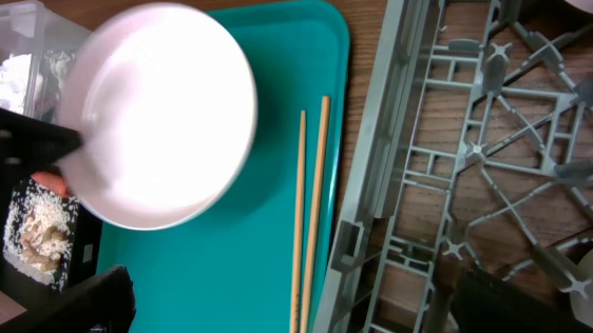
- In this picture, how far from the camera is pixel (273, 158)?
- Looks like 33.1 centimetres.
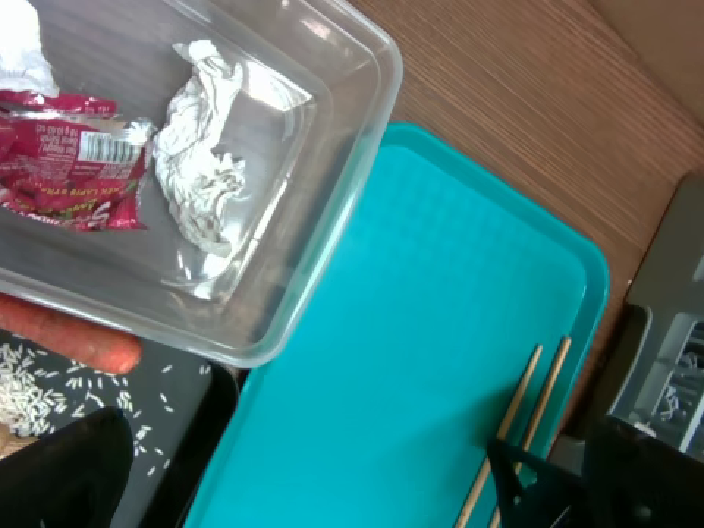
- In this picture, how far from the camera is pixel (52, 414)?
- Looks like 28.9 centimetres.
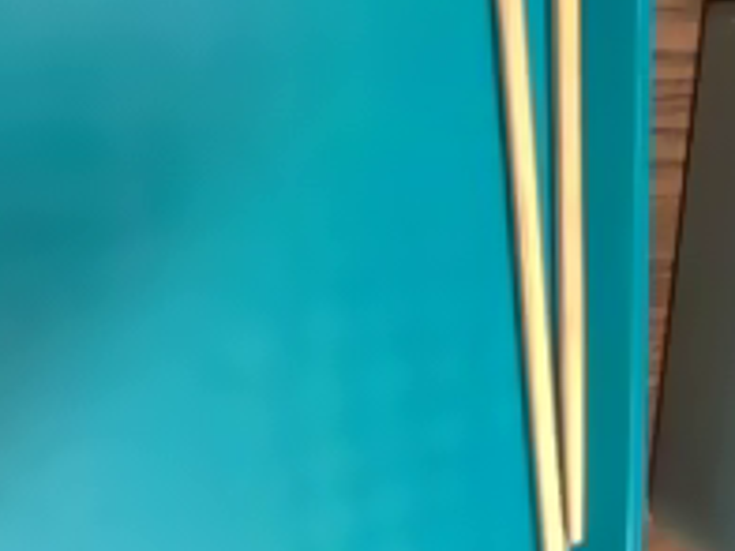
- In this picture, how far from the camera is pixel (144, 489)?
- Looks like 30.3 centimetres.
